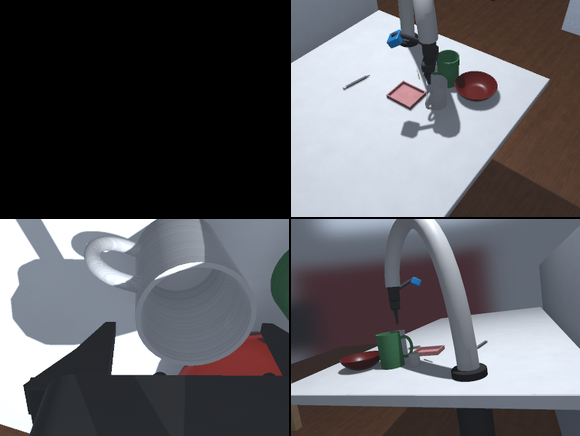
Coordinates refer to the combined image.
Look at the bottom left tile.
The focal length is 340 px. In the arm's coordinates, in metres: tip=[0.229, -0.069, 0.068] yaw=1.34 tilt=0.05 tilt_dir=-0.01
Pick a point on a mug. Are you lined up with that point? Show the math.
Mug: at (185, 298)
Where the gripper would land: (168, 240)
Error right in the picture ≈ 0.015 m
Error up in the picture ≈ -0.043 m
Picture right, in the arm's axes = (cos(yaw), sin(yaw)) = (cos(1.34), sin(1.34)) = (0.229, 0.973)
Picture up, in the arm's axes = (-sin(yaw), cos(yaw)) = (-0.973, 0.229)
Move = error right × picture right + error up × picture up = 0.015 × (0.229, 0.973) + (-0.043) × (-0.973, 0.229) = (0.045, 0.005) m
Goal = tip + move = (0.229, -0.069) + (0.045, 0.005) = (0.274, -0.064) m
Distance to move = √(0.045² + 0.005²) = 0.045 m
Lined up (within 0.02 m)? 0.045 ≥ 0.02, so no
